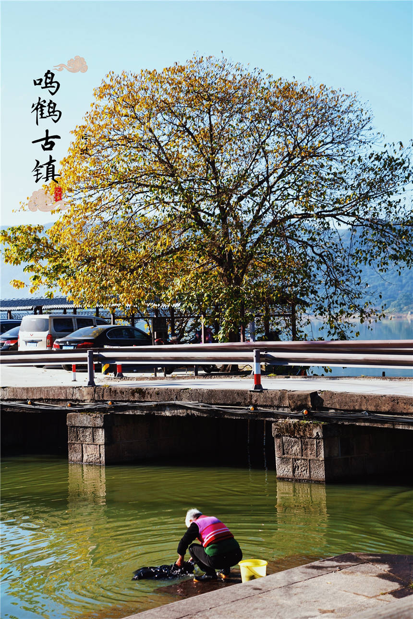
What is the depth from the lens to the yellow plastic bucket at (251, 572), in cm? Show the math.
Edge pixels: (238, 564), (267, 564)
Real size across the view ≈ 26.1 cm
Apparent size = 267 - 238 = 29 px
Focal length ≈ 690 px
Distance = focal length * real size / apparent size = 690 * 26.1 / 29 = 621.0 cm
